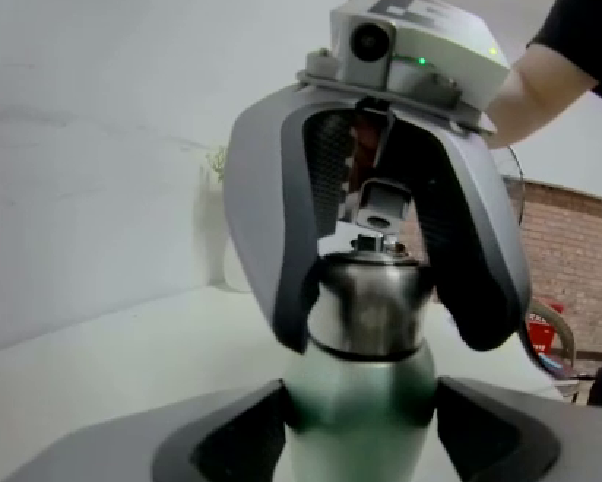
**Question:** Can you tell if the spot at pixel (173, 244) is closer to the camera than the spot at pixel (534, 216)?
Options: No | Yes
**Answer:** Yes

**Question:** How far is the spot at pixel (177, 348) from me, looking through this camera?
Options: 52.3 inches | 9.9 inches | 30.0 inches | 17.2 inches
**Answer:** 9.9 inches

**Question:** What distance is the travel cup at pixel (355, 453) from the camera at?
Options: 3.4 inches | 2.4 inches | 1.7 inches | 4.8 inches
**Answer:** 2.4 inches

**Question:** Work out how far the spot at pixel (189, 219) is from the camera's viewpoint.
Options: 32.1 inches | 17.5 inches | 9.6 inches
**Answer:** 17.5 inches

